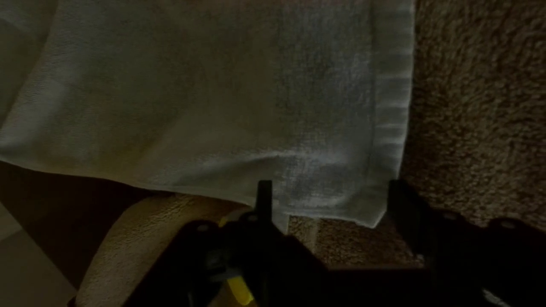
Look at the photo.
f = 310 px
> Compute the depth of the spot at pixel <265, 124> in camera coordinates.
~17.8 cm
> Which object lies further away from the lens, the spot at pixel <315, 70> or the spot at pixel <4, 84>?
the spot at pixel <4, 84>
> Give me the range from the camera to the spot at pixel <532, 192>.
~15.3 cm
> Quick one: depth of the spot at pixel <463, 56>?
~14.2 cm
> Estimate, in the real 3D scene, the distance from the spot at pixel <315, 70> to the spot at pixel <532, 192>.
~12.2 cm
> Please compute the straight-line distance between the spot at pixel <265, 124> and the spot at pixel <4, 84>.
~32.4 cm
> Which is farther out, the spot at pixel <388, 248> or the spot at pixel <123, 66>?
the spot at pixel <123, 66>
